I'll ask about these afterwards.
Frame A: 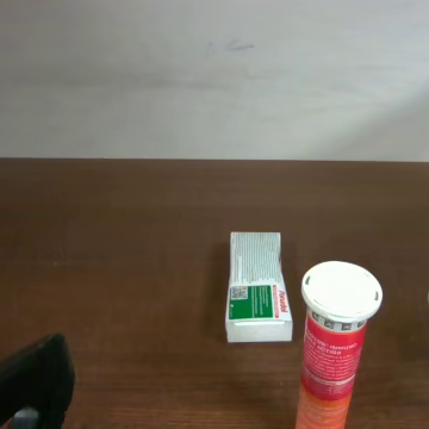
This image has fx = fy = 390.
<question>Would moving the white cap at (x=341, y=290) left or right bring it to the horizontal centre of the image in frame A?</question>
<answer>Left.</answer>
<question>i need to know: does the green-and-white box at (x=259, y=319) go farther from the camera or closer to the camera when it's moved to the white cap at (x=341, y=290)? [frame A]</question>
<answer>Closer.</answer>
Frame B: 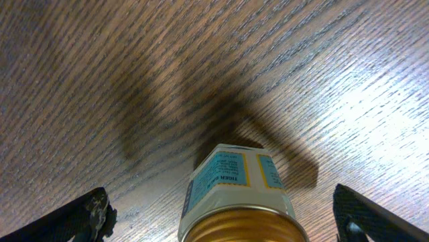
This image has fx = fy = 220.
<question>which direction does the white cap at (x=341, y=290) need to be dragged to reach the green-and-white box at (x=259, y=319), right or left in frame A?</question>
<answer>Left.</answer>
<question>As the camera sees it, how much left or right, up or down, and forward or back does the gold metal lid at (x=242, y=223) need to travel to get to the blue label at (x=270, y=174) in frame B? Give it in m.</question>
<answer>Right: 0.013 m, up: 0.008 m, forward: 0.022 m.</answer>
